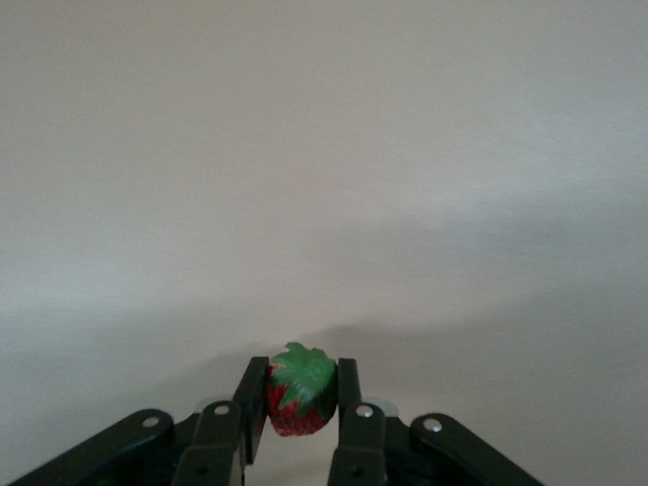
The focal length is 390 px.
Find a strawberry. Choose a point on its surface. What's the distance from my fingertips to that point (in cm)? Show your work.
Where the fingertips would meet: at (302, 395), depth ≈ 16.4 cm
Strawberry: at (300, 400), depth ≈ 14.0 cm
Ahead = object depth - fingertip depth = 14.0 - 16.4 = -2.4 cm
Right of the fingertips ≈ 0.1 cm
Down from the fingertips ≈ -0.8 cm
Total distance = sqrt(ahead^2 + right^2 + down^2) = sqrt((-2.4)^2 + 0.1^2 + (-0.8)^2) = 2.5 cm
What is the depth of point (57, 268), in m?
0.196
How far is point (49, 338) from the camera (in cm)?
19.3
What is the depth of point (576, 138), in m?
0.219
